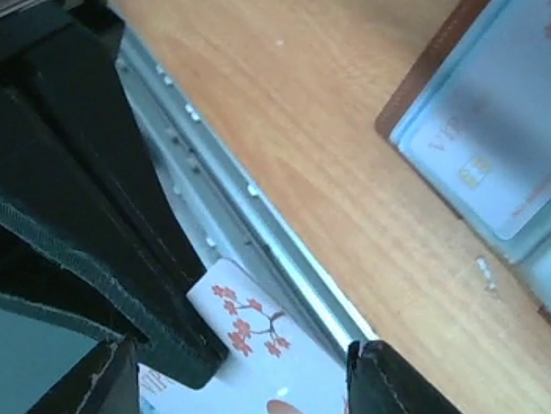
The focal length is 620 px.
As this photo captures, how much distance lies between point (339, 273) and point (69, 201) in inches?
7.35

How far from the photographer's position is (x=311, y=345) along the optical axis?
0.123 m

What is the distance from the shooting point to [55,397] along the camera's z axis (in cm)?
7.2

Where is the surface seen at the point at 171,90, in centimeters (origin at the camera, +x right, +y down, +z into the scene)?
(-6.5, -7.4, 38.2)

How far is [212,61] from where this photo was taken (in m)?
0.354

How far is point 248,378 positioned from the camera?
13.7cm

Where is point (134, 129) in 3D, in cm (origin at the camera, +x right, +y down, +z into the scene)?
(-3.2, -1.7, 13.6)

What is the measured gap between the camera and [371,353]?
0.288 ft

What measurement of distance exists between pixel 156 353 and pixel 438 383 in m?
0.157

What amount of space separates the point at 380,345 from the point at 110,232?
0.061 m

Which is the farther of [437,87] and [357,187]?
[357,187]

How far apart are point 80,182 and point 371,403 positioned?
71 millimetres

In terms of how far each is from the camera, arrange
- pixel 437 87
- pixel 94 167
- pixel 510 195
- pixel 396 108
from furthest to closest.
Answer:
pixel 396 108, pixel 437 87, pixel 510 195, pixel 94 167

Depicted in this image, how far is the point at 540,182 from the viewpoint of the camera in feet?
0.710

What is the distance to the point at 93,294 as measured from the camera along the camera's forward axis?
0.489 feet

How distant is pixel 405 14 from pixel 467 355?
14.2 cm

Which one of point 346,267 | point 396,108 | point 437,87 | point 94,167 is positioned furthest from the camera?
point 346,267

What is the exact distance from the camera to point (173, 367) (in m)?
0.136

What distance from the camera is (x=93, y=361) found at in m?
0.083

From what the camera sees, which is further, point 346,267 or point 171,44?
point 171,44

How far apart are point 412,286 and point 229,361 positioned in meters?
0.145

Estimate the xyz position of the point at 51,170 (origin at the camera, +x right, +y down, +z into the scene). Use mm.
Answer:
(-45, -7, 120)

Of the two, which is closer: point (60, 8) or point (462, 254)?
point (60, 8)
